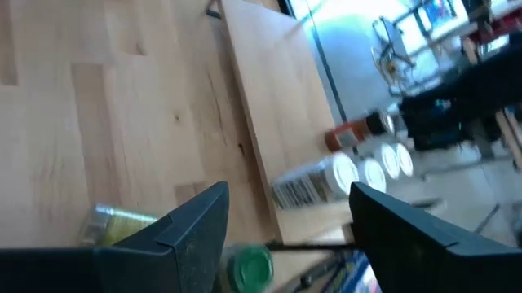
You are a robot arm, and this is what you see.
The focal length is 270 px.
Question: If the white-lidded spice jar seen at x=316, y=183 is the target, is a leftward correction in the camera view the wrong move?
A: yes
B: no
Answer: A

Question: A curtain is lowered over the photo from its top edge. Which of the white-lidded spice jar or the lid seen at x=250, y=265 gets covered first?
A: the lid
B: the white-lidded spice jar
Answer: B

